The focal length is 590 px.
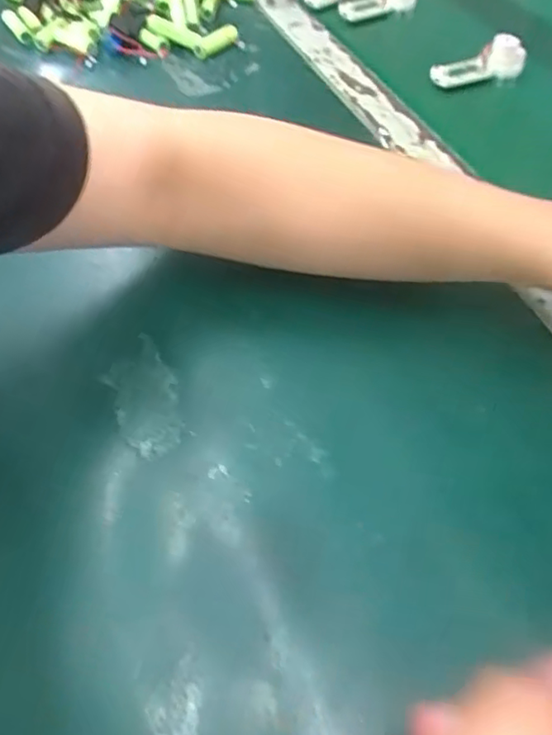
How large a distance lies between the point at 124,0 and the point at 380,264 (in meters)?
0.43

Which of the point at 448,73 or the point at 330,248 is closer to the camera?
the point at 330,248

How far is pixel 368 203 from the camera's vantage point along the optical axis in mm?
328

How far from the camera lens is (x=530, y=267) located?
0.33 meters

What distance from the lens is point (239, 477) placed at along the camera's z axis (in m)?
0.30

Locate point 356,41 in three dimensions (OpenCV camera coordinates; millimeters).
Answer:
(89, -361, 651)

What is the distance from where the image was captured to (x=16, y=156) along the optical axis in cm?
24.8

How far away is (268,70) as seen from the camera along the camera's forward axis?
1.785ft

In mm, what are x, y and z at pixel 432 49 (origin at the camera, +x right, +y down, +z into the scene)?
(178, -360, 667)

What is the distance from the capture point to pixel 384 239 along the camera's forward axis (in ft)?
1.11

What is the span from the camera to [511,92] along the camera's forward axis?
1.881ft

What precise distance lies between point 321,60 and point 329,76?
30 millimetres

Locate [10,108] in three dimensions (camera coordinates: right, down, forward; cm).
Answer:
(-11.0, -10.7, 24.3)

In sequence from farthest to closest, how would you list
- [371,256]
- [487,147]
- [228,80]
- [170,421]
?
[487,147] → [228,80] → [371,256] → [170,421]

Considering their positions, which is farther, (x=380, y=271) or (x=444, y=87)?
(x=444, y=87)

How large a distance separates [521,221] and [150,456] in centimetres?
23.3

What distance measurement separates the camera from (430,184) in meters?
0.32

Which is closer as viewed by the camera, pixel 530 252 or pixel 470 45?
pixel 530 252

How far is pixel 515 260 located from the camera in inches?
12.84

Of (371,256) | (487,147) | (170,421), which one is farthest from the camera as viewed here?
(487,147)

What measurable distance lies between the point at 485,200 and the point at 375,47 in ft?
1.43

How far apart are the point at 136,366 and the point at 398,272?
164 mm
